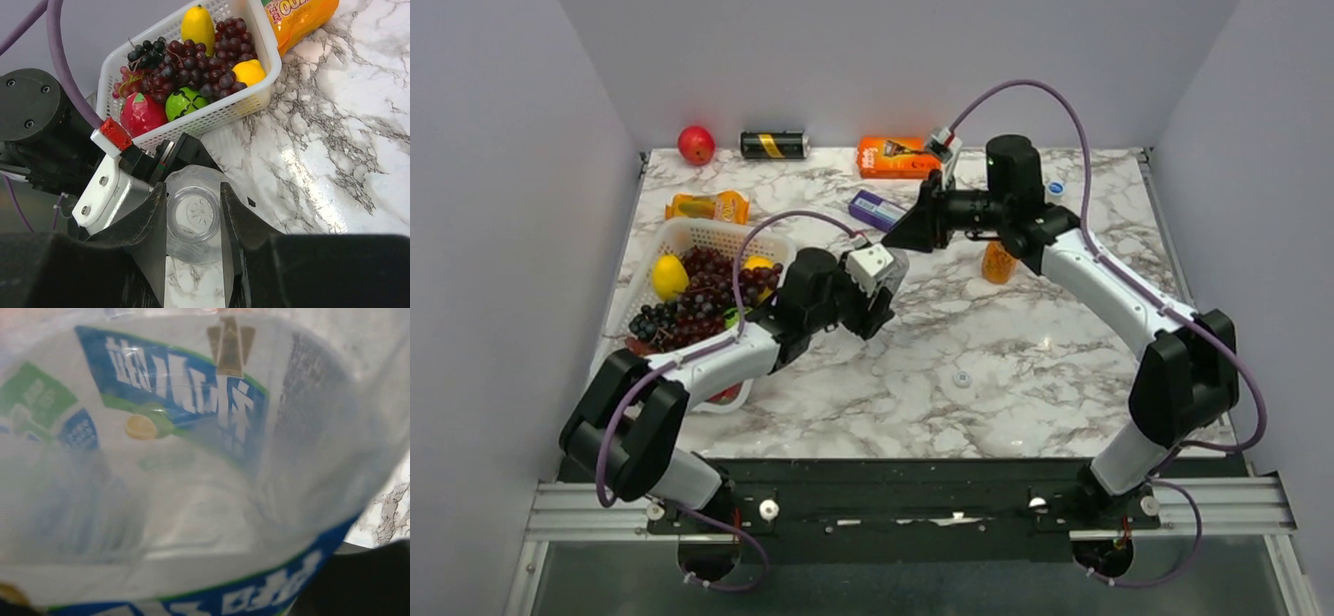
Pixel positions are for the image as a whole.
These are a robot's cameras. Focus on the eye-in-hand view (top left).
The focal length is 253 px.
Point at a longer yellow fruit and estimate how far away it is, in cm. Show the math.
Location: (197, 26)
Edges: (181, 30), (214, 30)
Apparent size = 214 − 181 = 33 px
Physical size ≈ 6.2 cm
Depth = focal length × physical size ÷ apparent size = 253 × 6.2 ÷ 33 = 47.5 cm
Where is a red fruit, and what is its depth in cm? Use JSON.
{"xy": [142, 114], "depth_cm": 45.0}
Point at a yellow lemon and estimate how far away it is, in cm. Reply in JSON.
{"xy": [248, 72], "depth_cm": 39.3}
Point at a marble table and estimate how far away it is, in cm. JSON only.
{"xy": [333, 128], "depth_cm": 37.8}
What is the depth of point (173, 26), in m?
0.51
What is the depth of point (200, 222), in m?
0.15
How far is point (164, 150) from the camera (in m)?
0.20
